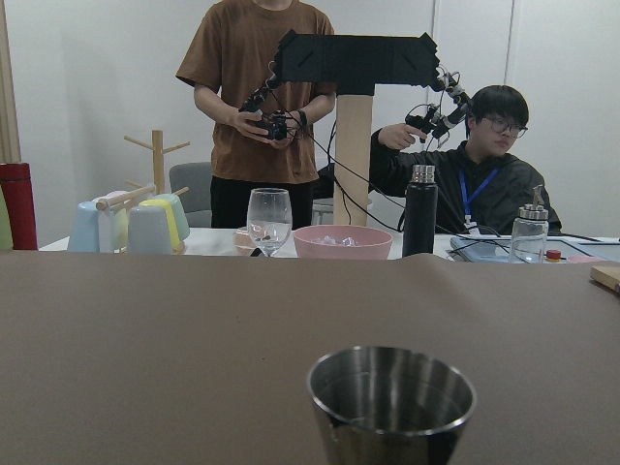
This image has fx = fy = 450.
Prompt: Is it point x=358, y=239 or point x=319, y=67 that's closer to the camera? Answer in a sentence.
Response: That's point x=358, y=239.

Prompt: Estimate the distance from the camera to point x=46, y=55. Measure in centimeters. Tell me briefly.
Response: Close to 234.9 centimetres.

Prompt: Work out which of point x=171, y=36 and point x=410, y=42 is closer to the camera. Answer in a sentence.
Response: Point x=410, y=42 is nearer the lens.

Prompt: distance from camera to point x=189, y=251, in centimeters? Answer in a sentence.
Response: It's roughly 110.0 centimetres from the lens.

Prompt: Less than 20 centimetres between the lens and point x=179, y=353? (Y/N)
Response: N

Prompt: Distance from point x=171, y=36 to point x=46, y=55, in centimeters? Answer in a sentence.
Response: I'd say 66.7 centimetres.

